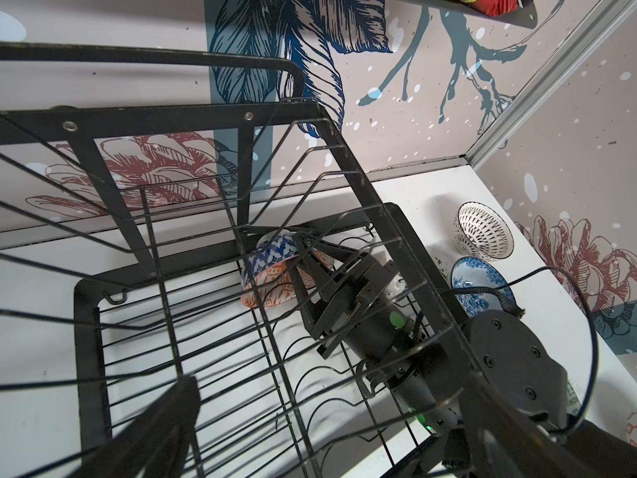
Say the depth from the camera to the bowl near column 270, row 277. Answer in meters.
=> 0.300m
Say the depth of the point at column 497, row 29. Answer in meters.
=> 0.417m
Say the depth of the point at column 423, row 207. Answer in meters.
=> 0.547m
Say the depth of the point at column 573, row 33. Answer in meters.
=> 0.474m
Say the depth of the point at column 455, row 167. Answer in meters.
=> 0.673m
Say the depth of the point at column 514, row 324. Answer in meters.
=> 0.175m
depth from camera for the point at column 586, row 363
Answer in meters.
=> 0.465m
